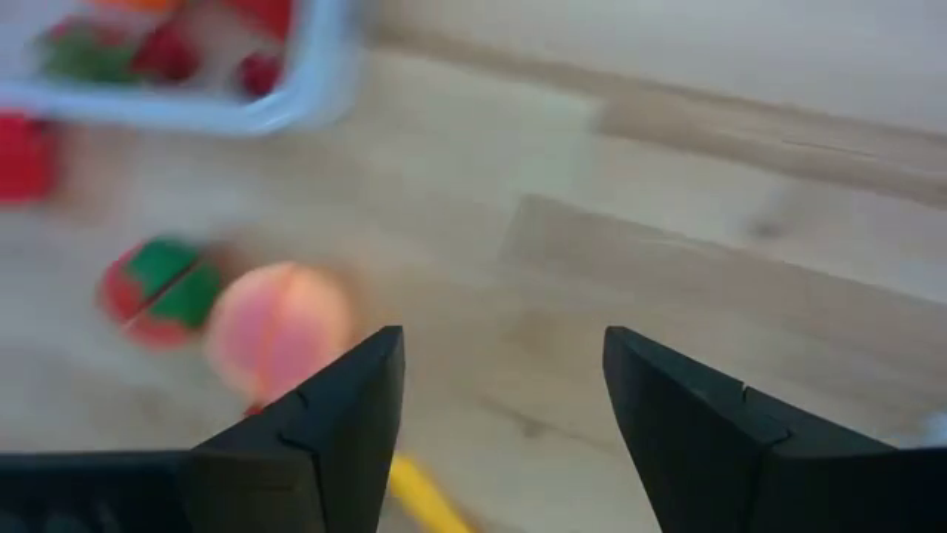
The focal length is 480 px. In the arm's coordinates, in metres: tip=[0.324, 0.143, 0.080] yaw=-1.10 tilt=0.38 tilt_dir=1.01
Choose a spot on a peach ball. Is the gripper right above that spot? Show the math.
Peach ball: at (277, 329)
Where the gripper would land: (540, 301)
Error right in the image ~ -0.089 m
Error up in the image ~ -0.007 m
Image right, in the arm's axes = (cos(yaw), sin(yaw)) = (cos(-1.10), sin(-1.10)) = (0.454, -0.891)
Image up, in the arm's axes = (-sin(yaw), cos(yaw)) = (0.891, 0.454)
Move = error right * image right + error up * image up = -0.089 * (0.454, -0.891) + (-0.007) * (0.891, 0.454) = (-0.047, 0.076) m
New position = tip + move = (0.324, 0.143) + (-0.047, 0.076) = (0.277, 0.219) m
Length of the move = sqrt((-0.047)**2 + 0.076**2) = 0.089 m
Lined up (within 0.02 m)? 0.089 >= 0.02, so no
